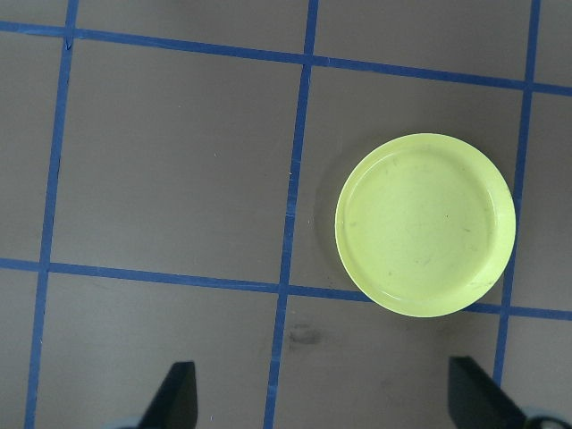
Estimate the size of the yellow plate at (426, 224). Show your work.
Actual span ≈ 18.6 cm
Edges: (424, 133), (424, 317)
Span in pixels = 317 − 133 = 184 px
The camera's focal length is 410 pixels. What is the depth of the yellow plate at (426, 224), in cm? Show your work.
Distance = focal length × actual span ÷ span in pixels = 410 × 18.6 ÷ 184 = 41.4 cm
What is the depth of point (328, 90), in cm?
42.3
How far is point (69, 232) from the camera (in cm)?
41.6
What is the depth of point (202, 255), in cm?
42.2
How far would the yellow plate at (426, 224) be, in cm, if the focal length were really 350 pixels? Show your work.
Distance = focal length × actual span ÷ span in pixels = 350 × 18.6 ÷ 184 = 35.4 cm
